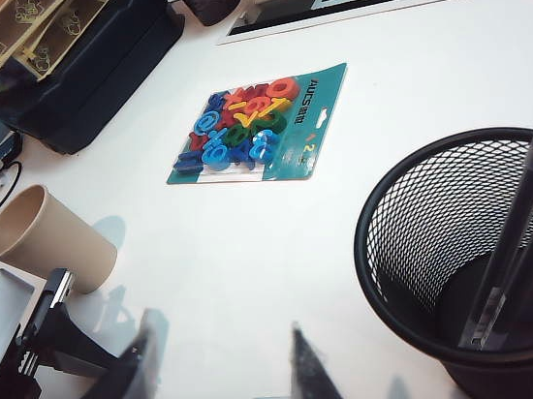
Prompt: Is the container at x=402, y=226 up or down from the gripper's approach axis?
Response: down

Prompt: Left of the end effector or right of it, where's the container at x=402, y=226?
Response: right

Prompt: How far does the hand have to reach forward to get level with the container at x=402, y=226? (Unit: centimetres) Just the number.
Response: 9.1

